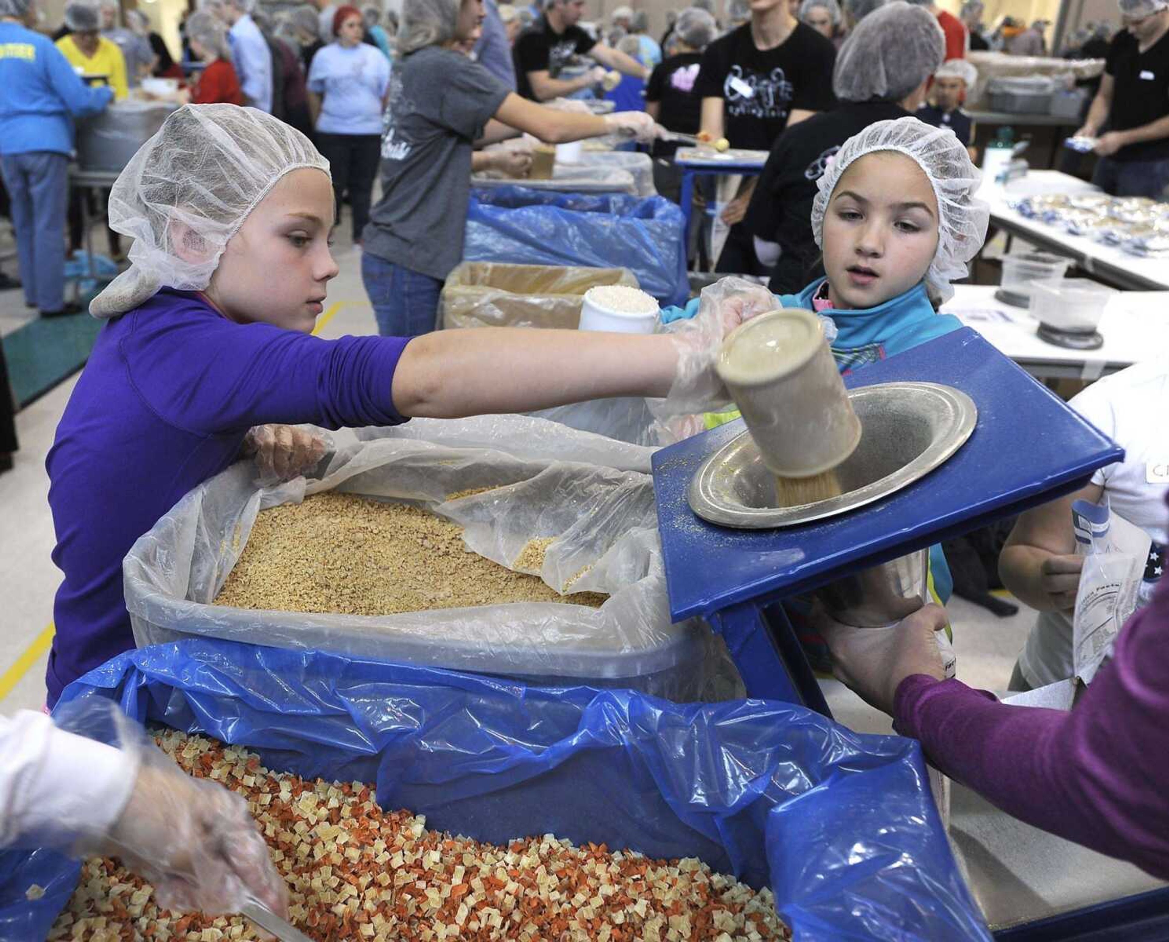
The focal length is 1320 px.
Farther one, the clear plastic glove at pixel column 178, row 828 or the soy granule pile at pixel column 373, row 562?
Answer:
Of the clear plastic glove at pixel column 178, row 828 and the soy granule pile at pixel column 373, row 562, the one with the larger depth is the soy granule pile.
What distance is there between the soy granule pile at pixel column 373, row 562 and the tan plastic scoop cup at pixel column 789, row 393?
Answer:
The Euclidean distance from the soy granule pile at pixel column 373, row 562 to the tan plastic scoop cup at pixel column 789, row 393 measures 58.9 cm.
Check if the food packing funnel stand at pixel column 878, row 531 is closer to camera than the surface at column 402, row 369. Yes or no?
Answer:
Yes
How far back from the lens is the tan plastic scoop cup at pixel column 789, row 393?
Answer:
In this image, the depth of the tan plastic scoop cup at pixel column 789, row 393 is roughly 103.7 cm.
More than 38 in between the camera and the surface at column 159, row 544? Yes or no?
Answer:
Yes
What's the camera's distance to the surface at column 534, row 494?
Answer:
The distance from the camera to the surface at column 534, row 494 is 152.8 cm.
